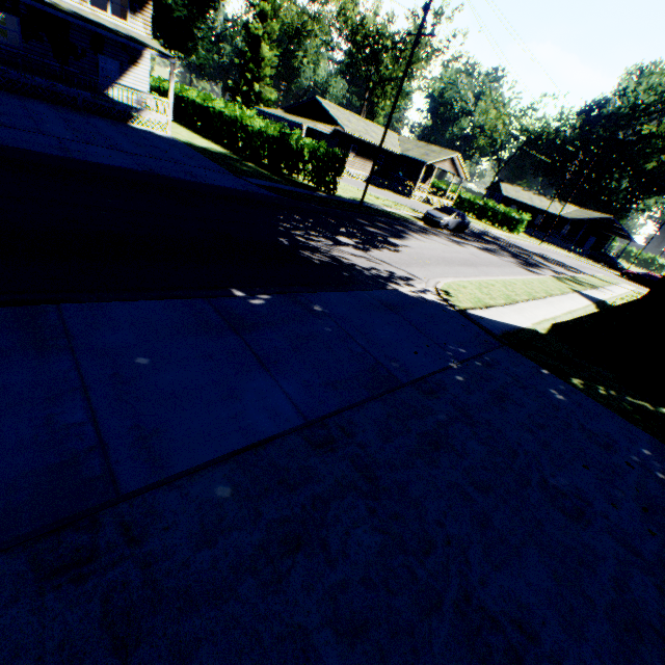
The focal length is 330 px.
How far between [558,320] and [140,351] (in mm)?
14076

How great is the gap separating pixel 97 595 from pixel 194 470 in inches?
43.9

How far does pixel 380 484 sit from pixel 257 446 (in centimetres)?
149

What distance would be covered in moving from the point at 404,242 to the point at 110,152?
13.3 m

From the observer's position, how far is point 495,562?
11.4ft

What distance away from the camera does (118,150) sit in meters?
14.3

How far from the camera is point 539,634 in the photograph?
9.86 feet

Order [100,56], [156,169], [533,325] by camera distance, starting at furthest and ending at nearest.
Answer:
[100,56] > [156,169] > [533,325]

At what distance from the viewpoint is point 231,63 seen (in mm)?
79312

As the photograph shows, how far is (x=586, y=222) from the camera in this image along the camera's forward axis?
5303cm

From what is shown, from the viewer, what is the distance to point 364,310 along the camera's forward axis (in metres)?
7.79

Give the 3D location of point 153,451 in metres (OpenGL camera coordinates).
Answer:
(-1.78, -1.18, -3.31)

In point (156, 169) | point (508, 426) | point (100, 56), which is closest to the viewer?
point (508, 426)

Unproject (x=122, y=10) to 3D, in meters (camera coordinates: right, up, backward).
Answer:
(-14.15, 21.63, -22.36)

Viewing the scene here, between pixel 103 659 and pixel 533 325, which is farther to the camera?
pixel 533 325

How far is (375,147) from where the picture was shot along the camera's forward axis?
133ft

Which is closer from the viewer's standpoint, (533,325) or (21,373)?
(21,373)

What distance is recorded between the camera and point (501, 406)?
616 centimetres

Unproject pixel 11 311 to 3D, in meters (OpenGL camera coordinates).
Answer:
(-4.13, 0.27, -4.29)

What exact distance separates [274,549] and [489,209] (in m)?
54.9

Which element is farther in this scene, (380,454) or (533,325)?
(533,325)

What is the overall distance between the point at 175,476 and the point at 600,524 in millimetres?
5326

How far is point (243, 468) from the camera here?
11.4 feet
